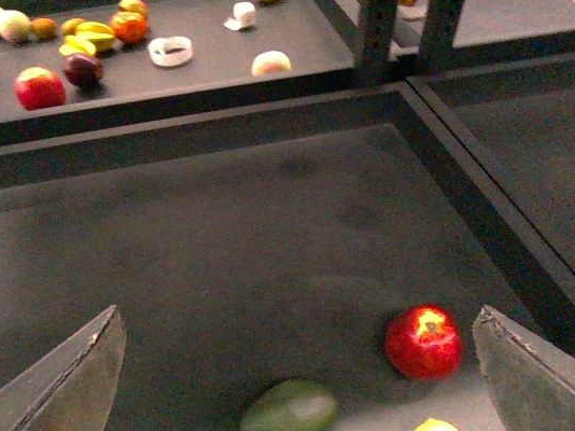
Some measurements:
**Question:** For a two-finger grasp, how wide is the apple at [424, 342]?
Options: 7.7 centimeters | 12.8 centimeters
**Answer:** 7.7 centimeters

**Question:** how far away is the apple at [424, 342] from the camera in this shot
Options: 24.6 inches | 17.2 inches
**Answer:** 17.2 inches

